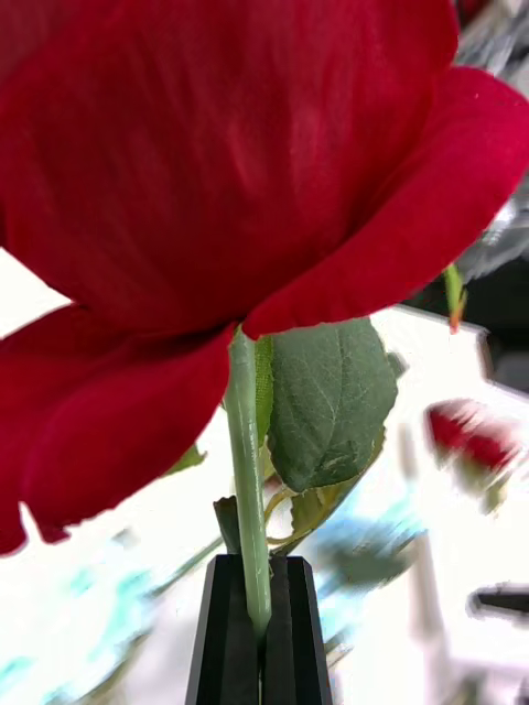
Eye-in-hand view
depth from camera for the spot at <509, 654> 56.5 centimeters or so.
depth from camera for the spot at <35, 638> 31.7 centimeters or so.
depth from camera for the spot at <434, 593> 57.9 centimeters or so.
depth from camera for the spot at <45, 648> 31.8 centimeters or so.
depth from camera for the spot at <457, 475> 72.6 centimeters or so.
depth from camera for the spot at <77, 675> 32.5 centimeters or so.
